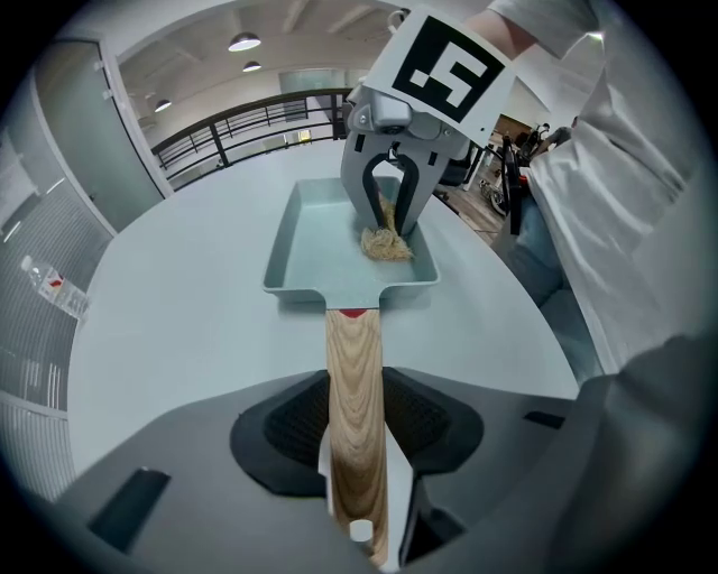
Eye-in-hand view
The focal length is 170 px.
Q: Tell me if the surface at (337, 268) is beyond 4 in from the camera.
A: Yes
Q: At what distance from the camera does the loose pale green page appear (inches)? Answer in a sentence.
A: I don't see any loose pale green page in this image.
Q: Find the distance between the pale green rectangular pan and the camera. In inches, please. Answer in a sentence.
A: The camera is 8.7 in from the pale green rectangular pan.
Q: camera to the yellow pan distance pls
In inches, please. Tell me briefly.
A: This photo doesn't show any yellow pan.
